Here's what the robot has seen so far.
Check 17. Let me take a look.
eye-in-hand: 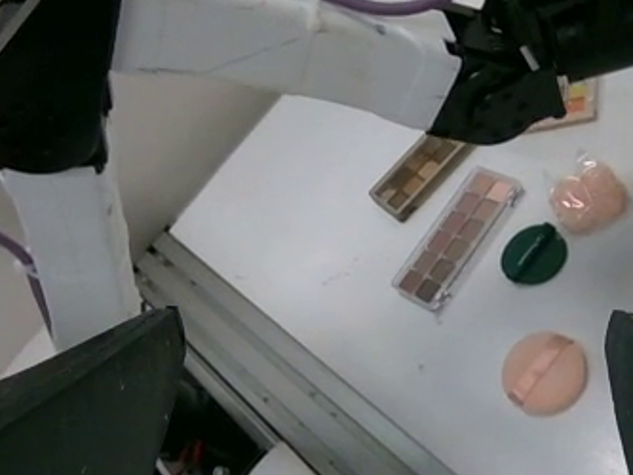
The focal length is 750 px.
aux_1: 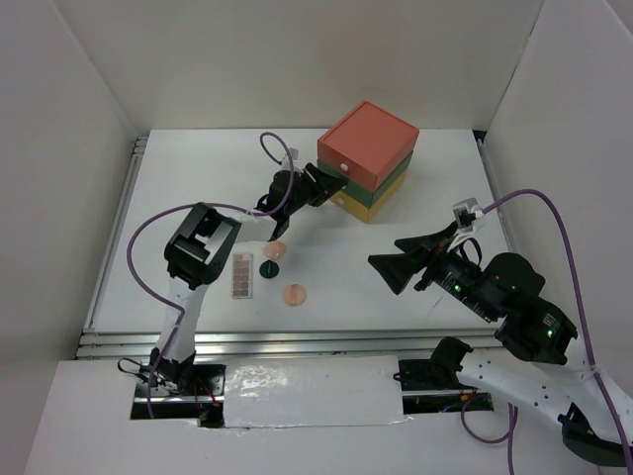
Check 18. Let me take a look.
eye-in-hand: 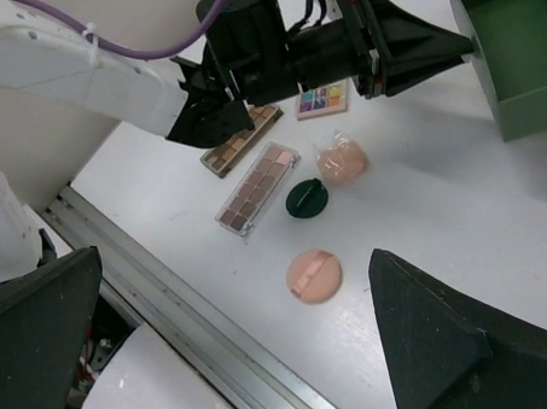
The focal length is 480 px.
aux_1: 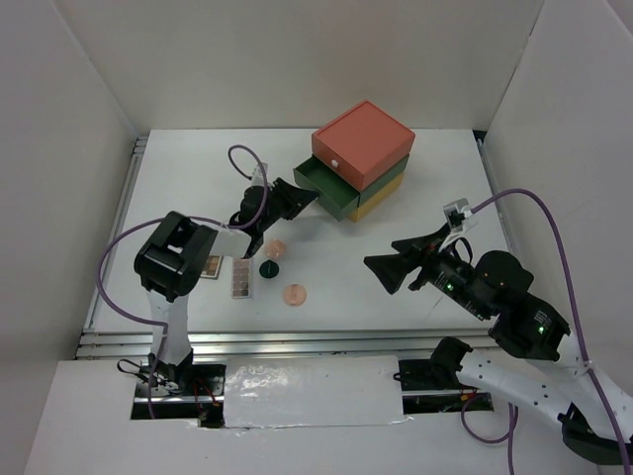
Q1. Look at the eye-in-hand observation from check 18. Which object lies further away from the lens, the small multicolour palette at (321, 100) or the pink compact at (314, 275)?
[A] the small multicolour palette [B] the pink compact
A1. A

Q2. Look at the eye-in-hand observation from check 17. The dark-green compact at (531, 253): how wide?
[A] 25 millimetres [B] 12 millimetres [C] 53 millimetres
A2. C

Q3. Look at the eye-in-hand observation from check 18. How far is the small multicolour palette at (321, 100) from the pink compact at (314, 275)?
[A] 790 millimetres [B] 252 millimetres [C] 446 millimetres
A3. B

